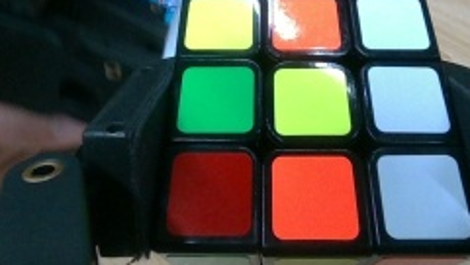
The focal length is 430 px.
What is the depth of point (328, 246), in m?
0.068
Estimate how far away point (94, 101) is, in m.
0.130
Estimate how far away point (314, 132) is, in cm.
7.7
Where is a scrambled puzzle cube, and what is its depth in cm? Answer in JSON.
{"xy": [306, 120], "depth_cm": 7.9}
